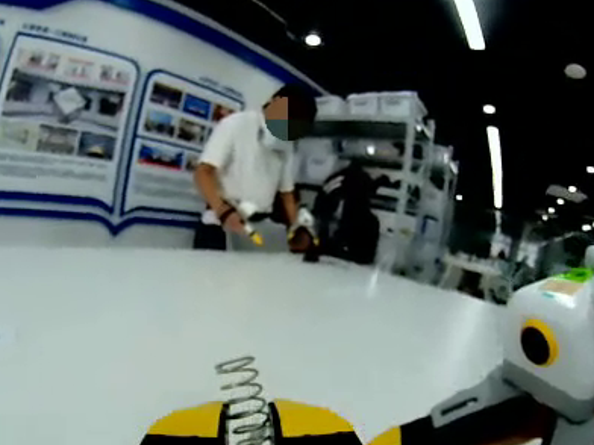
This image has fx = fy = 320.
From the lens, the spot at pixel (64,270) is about 0.601 metres away.
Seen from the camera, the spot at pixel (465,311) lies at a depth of 1.016 metres.
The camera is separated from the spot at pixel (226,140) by 1.404 metres.
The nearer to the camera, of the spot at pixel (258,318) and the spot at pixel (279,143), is the spot at pixel (258,318).
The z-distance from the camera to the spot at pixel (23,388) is 0.200 metres.
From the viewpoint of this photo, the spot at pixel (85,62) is 1.596 metres away.
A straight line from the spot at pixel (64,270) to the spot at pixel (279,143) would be 1.130 metres long.
